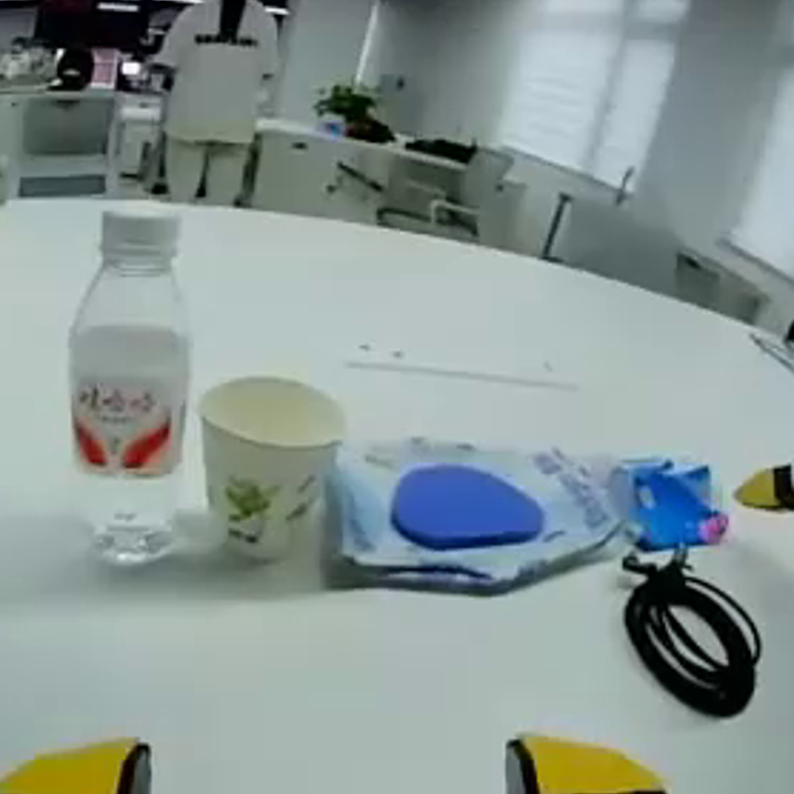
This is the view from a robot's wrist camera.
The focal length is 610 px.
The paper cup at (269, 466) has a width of 0.06 m.
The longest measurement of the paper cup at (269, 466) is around 0.10 m.
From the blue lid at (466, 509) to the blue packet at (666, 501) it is 0.21 m.
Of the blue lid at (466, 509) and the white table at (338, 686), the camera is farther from the blue lid.
